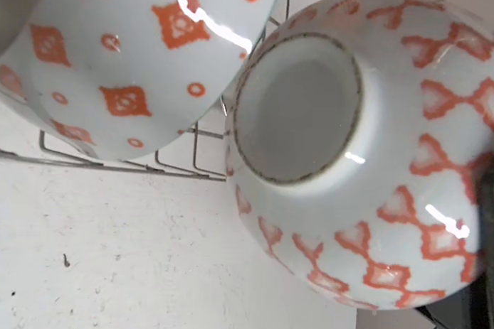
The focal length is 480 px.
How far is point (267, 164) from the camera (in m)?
0.15
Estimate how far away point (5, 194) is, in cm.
22.1
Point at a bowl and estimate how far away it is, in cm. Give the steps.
Position in the image: (386, 95)
Opposite edges: (304, 281), (448, 4)
Span in pixels = √((448 - 304)² + (281 - 4)²) = 312 px
Real span ≈ 9.7 cm
Distance = focal length × real span / span in pixels = 480 × 9.7 / 312 = 14.9 cm
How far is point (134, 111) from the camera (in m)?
0.12
